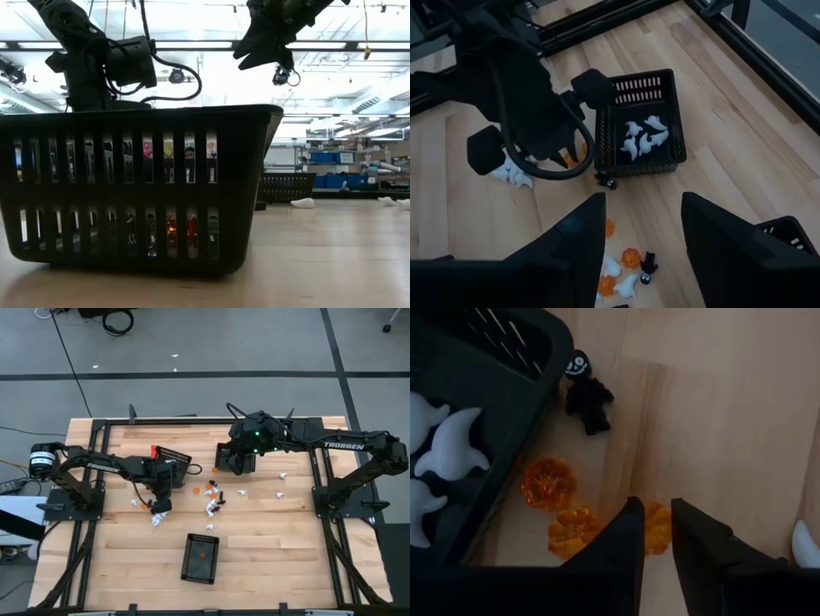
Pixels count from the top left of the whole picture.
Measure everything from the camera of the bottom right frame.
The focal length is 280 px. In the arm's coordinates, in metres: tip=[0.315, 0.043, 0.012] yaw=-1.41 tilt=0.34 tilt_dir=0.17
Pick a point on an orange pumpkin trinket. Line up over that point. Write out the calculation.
Orange pumpkin trinket: pixel (657, 528)
Going straight down, the gripper lands at: (661, 508)
Offset right in the picture ~ -0.002 m
Offset up in the picture ~ -0.009 m
Picture right, in the arm's axes = (cos(yaw), sin(yaw)) = (cos(-1.41), sin(-1.41)) = (0.160, -0.987)
Picture up, in the arm's axes = (-sin(yaw), cos(yaw)) = (0.987, 0.160)
Move = offset right * picture right + offset up * picture up = -0.002 * (0.160, -0.987) + (-0.009) * (0.987, 0.160) = (-0.009, 0.001) m
New position = tip + move = (0.315, 0.043) + (-0.009, 0.001) = (0.306, 0.044) m
Length of the move = sqrt((-0.009)**2 + 0.001**2) = 0.009 m
Already lined up (within 0.02 m)? 0.009 < 0.02, so yes
